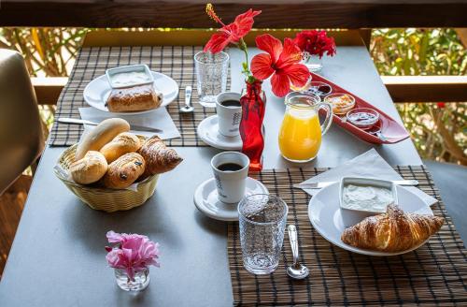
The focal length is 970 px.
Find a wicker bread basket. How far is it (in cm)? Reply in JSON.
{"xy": [106, 194], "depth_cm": 157.5}
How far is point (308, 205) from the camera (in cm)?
162.0
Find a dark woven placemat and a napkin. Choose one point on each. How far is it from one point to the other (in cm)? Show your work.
Dark woven placemat: pixel (122, 57), depth: about 213.2 cm
Napkin: pixel (365, 170), depth: about 173.0 cm
Offset across the image: about 53.4 cm
Depth offset = 213.2 - 173.0 = 40.2 cm
Straight-line distance = sqrt(offset across the image^2 + depth offset^2) = sqrt(53.4^2 + 40.2^2) = 66.8 cm
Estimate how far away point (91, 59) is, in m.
2.125
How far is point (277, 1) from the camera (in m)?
2.256
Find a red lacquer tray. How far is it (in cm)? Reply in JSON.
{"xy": [384, 123], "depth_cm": 186.1}
